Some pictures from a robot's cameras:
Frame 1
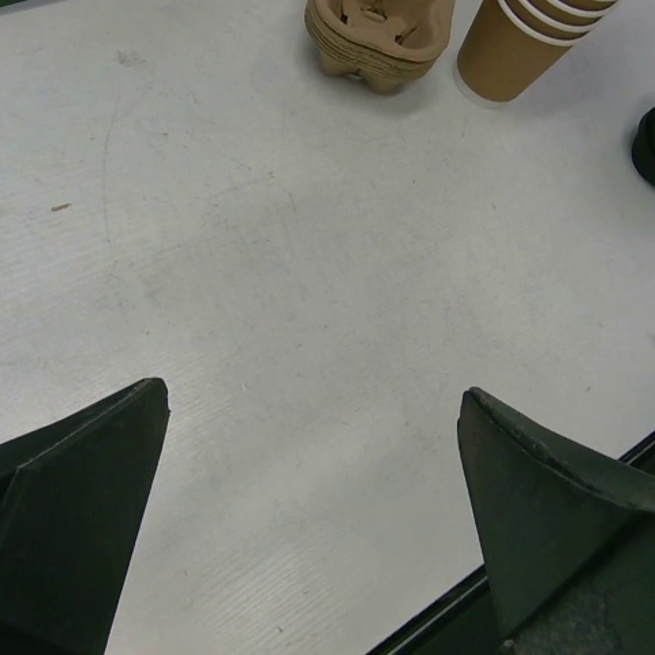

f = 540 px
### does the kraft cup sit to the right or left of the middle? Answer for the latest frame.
right

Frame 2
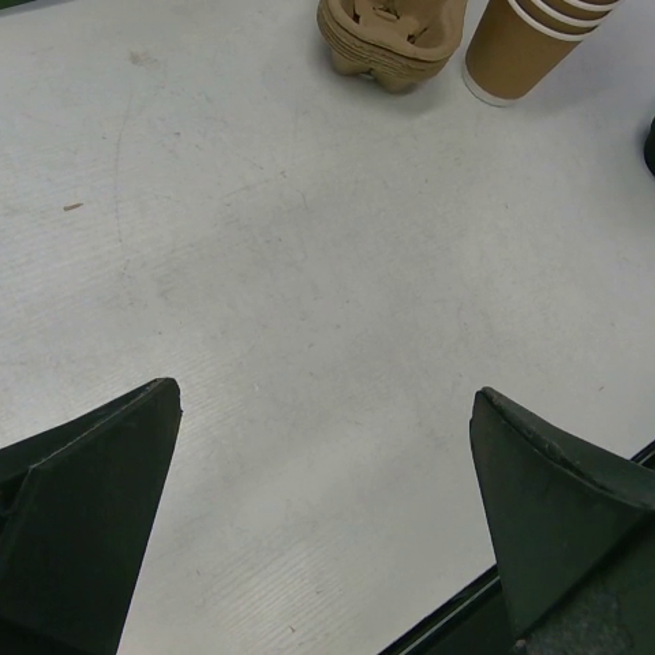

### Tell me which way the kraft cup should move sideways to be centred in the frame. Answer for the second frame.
left

